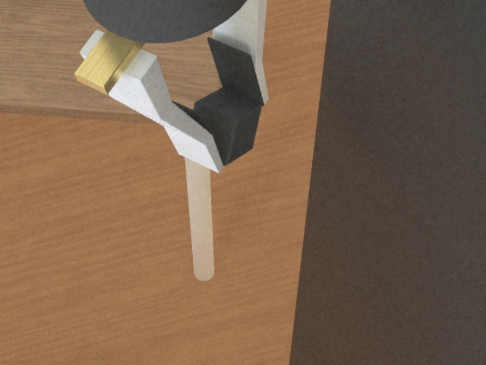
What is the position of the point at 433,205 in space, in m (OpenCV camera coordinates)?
(0.066, 0.008, 0.415)

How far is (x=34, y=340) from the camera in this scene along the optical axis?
163.9 centimetres

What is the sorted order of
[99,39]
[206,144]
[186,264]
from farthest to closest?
[186,264]
[206,144]
[99,39]

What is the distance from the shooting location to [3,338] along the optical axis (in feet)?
5.381

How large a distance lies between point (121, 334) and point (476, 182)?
51.85 inches

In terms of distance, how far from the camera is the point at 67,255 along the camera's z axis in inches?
66.83

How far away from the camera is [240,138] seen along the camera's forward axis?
56.0cm

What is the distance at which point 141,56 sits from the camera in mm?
454

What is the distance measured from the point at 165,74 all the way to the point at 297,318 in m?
0.563

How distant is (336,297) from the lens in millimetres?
632

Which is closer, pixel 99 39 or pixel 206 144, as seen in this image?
pixel 99 39

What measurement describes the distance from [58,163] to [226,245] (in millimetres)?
280

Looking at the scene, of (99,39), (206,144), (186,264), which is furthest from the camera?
(186,264)

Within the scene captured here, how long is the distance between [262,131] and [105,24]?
4.408 feet

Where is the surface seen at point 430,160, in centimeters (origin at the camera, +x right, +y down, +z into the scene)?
(6.3, -0.8, 40.5)

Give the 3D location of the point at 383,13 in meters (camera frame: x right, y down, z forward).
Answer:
(0.048, -0.058, 0.415)

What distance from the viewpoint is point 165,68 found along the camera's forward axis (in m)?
1.296

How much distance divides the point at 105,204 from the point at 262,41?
3.998ft

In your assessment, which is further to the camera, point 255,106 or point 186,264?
point 186,264

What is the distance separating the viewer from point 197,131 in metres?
0.516

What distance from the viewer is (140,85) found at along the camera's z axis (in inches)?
17.88

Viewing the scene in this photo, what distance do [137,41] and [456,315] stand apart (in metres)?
0.154
